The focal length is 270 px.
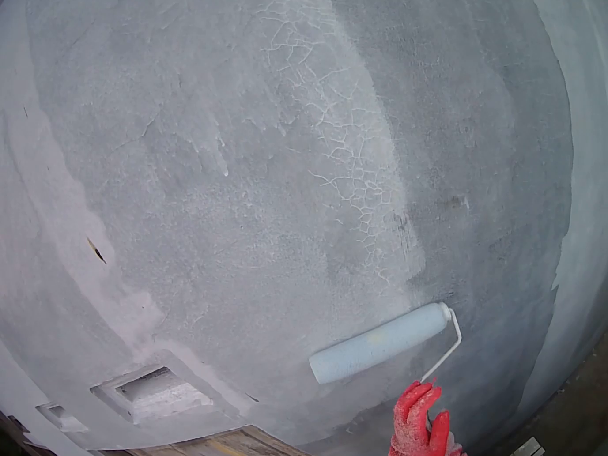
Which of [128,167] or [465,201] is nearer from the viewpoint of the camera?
[128,167]

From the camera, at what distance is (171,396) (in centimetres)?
44.7

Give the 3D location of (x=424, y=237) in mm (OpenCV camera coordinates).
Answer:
(177, 14, 372)

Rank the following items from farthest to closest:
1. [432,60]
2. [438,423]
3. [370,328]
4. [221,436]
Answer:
[221,436] > [370,328] > [432,60] > [438,423]

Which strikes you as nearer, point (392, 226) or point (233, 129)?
point (233, 129)

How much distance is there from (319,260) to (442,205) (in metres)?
0.196

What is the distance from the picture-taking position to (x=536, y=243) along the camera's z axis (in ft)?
1.427

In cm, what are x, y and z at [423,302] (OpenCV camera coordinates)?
(20.2, 12.9, 41.8)

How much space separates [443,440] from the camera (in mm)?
222

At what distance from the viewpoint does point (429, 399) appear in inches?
10.12

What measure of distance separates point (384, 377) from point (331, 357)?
18.8 centimetres

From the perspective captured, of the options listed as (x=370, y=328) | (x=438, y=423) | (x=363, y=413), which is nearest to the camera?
(x=438, y=423)

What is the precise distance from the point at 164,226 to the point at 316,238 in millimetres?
194

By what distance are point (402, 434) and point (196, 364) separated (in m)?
0.326

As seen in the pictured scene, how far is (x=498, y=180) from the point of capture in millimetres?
359

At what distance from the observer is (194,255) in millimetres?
322

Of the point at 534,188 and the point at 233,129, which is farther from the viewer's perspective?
the point at 534,188

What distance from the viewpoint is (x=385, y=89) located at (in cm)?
28.9

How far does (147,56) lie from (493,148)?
50.0 centimetres

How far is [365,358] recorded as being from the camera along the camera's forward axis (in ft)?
1.208

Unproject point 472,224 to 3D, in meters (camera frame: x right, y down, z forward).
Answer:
(0.273, -0.005, 0.379)

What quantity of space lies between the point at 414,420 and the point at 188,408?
0.429 metres

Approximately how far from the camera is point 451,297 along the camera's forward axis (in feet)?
1.405
